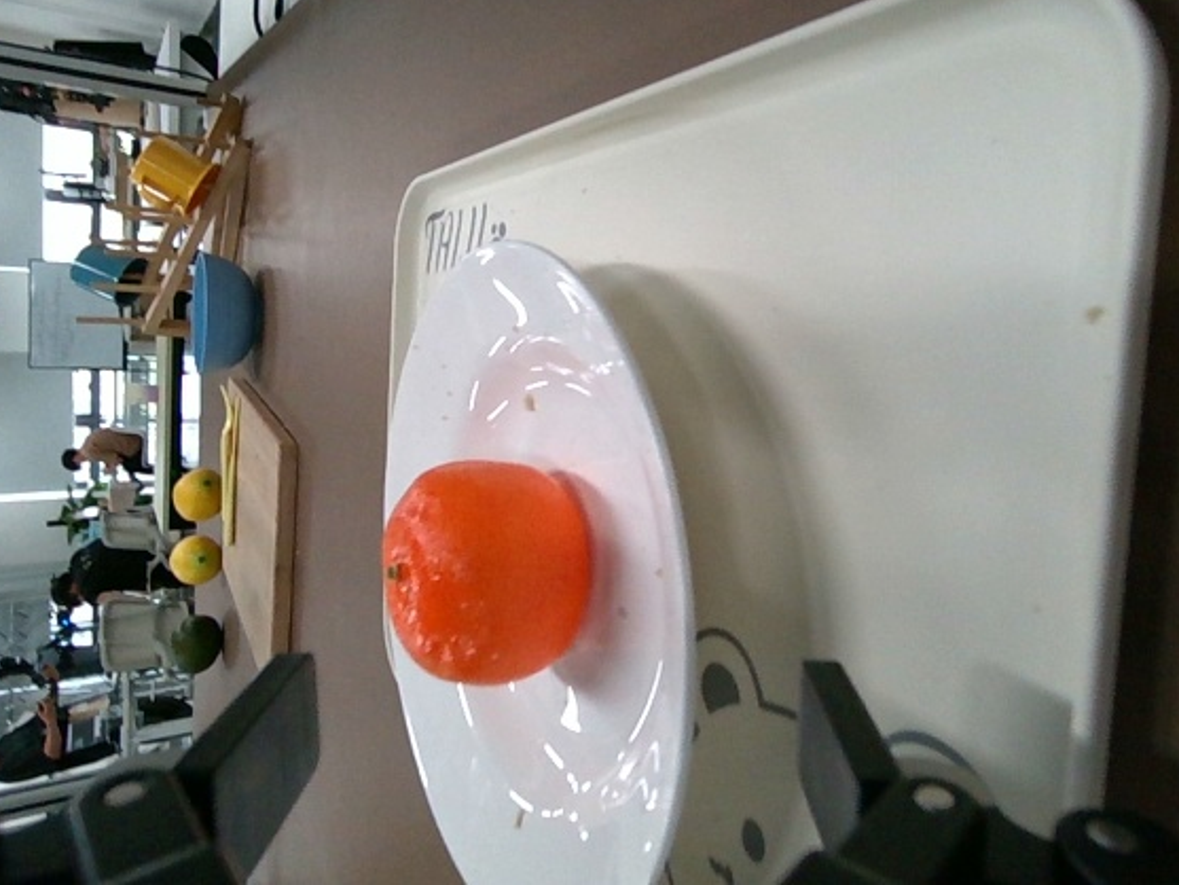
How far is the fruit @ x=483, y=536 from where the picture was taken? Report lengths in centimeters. The fruit @ x=483, y=536 is at a depth of 24.8 centimeters.
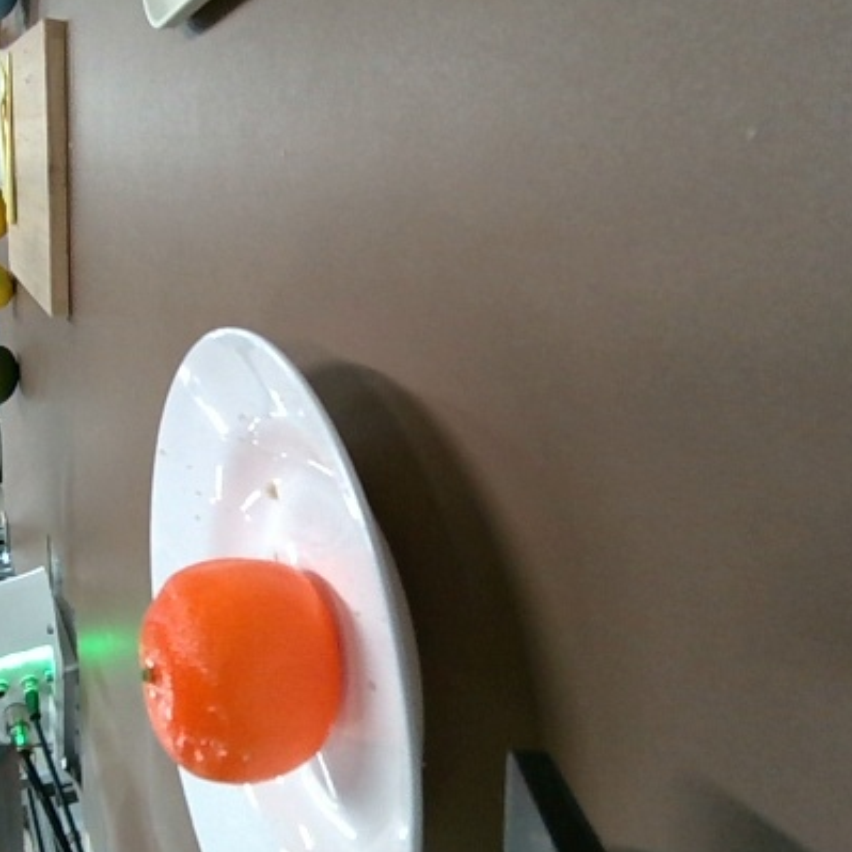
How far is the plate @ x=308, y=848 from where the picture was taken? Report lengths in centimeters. The plate @ x=308, y=848 is at a depth of 28.6 centimeters.
